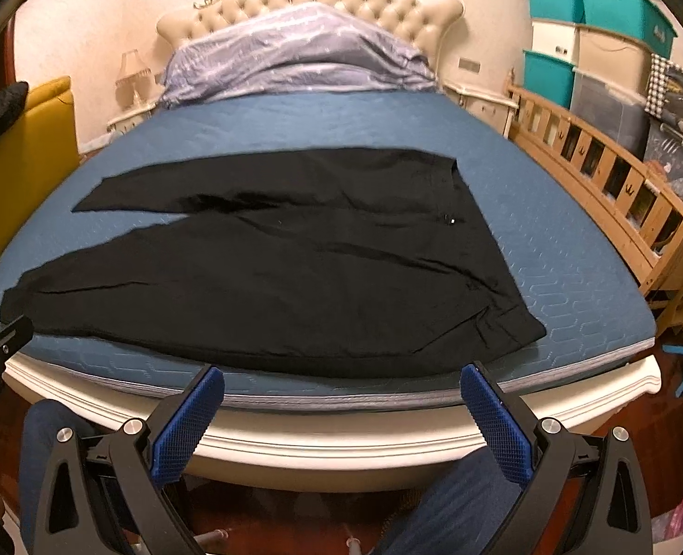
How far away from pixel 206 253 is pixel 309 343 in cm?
19.1

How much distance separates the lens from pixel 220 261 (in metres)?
0.326

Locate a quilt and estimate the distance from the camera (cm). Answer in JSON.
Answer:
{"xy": [296, 59], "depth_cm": 106.6}

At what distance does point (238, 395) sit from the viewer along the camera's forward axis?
9.69 inches

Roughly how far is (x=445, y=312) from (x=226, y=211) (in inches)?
13.18

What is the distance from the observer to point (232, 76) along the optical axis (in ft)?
3.713

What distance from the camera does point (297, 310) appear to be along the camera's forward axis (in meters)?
0.276

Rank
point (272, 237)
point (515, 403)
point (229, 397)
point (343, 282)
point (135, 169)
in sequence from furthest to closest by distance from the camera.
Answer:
1. point (135, 169)
2. point (272, 237)
3. point (343, 282)
4. point (229, 397)
5. point (515, 403)

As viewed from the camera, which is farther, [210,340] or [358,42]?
[358,42]

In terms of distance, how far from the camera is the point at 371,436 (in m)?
0.284

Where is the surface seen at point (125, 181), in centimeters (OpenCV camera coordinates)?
(-54.1, -24.7, 53.5)

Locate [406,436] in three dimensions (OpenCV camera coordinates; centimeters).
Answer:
(7.4, 18.1, 28.4)

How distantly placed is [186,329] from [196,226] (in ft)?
0.593

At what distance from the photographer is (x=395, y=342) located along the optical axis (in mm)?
250

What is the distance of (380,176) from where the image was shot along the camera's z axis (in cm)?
46.8

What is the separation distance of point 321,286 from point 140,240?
307 mm

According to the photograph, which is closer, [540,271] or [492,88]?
[540,271]

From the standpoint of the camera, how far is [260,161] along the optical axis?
50.5cm
